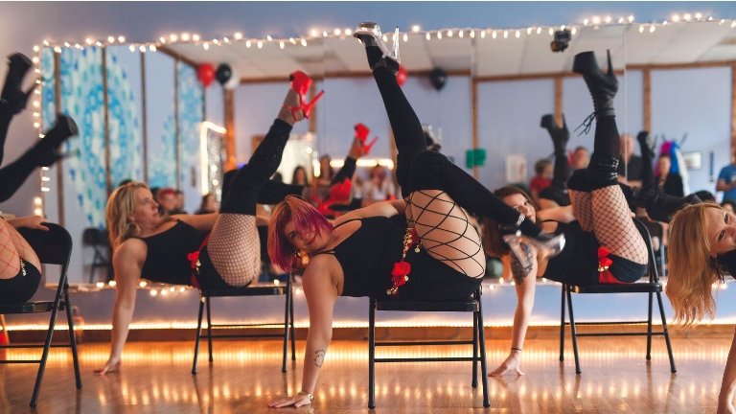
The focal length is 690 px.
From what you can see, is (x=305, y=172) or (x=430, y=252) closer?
(x=430, y=252)

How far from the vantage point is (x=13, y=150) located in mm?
4945

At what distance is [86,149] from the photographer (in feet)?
17.3

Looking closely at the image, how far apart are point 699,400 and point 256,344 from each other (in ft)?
8.95

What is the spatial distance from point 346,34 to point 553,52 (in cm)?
148

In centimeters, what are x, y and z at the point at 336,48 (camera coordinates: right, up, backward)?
(-23, 116, -501)

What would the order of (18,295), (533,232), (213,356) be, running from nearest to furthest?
1. (533,232)
2. (18,295)
3. (213,356)

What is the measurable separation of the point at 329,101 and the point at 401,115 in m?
2.50

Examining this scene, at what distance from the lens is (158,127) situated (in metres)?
6.15

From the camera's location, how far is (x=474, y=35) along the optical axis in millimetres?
4848

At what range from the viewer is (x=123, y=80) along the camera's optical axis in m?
5.49

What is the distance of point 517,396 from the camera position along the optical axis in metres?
2.86

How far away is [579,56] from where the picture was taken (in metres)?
3.28

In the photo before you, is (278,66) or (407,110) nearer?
(407,110)

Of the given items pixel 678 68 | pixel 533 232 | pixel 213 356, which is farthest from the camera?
pixel 678 68

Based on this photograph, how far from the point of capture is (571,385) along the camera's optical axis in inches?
120

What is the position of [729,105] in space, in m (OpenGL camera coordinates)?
(3.43, 0.96, -6.53)

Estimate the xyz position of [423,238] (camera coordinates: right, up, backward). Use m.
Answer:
(0.21, -0.12, -2.62)

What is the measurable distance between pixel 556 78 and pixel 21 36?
12.9ft

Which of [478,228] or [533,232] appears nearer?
[533,232]

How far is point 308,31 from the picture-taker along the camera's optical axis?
492 cm

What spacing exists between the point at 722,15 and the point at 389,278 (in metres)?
3.47

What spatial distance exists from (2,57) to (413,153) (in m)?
3.75
